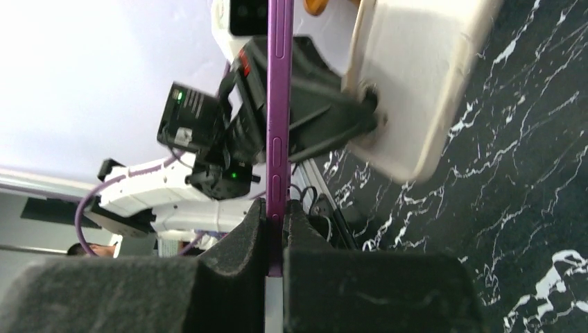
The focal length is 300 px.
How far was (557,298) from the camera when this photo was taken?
0.25 meters

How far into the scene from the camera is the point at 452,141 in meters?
0.38

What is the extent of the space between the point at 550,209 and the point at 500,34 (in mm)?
217

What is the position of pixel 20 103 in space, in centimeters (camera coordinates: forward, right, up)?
(64.6, -59.5, 14.3)

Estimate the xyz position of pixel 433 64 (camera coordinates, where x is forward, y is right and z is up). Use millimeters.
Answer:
(135, 63, 48)

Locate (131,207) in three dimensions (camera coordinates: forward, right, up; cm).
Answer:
(45.4, -24.8, -5.7)

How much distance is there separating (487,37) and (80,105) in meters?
0.78

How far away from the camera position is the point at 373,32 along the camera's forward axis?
16.6cm

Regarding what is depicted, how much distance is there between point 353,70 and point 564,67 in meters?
0.24

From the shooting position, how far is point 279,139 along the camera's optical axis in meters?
0.11

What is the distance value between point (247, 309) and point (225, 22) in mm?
251

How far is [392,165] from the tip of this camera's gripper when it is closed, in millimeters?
65

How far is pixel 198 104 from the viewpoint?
0.28m

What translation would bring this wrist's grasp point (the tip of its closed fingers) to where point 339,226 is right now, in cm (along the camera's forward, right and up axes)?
(43.7, 9.5, -9.3)

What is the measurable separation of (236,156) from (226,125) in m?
0.04

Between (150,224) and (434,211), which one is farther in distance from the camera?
(150,224)

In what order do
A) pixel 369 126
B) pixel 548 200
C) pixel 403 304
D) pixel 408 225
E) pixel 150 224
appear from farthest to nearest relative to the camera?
pixel 150 224 > pixel 408 225 > pixel 548 200 > pixel 369 126 > pixel 403 304

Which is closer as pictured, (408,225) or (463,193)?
(463,193)

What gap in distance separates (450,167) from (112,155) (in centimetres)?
74.8

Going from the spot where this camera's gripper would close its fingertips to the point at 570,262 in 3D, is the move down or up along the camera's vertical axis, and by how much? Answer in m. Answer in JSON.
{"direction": "down", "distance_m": 0.059}

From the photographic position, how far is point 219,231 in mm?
533

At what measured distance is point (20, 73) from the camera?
61.5 centimetres

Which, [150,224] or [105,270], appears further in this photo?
[150,224]

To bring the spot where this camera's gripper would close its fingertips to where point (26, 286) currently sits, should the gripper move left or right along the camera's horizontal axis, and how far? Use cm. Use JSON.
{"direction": "left", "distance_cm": 2.0}

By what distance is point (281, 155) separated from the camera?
0.11 meters

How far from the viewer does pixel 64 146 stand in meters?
0.71

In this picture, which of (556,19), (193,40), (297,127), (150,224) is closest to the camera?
(297,127)
